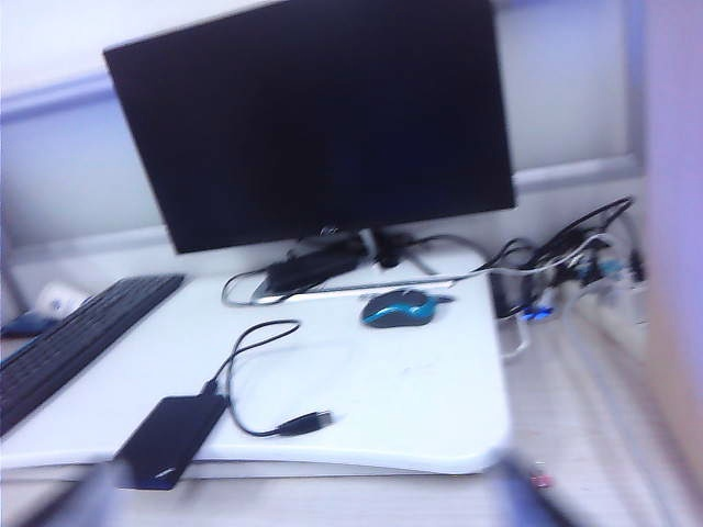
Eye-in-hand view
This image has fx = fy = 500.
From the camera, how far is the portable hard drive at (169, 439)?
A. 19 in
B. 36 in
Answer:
A. 19 in
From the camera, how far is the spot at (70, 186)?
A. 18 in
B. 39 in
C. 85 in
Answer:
B. 39 in
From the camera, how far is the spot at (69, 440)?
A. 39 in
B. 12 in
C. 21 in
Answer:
C. 21 in
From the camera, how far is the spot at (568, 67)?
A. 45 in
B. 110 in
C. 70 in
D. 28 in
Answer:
D. 28 in
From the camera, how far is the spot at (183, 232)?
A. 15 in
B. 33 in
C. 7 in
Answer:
B. 33 in
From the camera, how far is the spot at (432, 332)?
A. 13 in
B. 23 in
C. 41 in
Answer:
B. 23 in
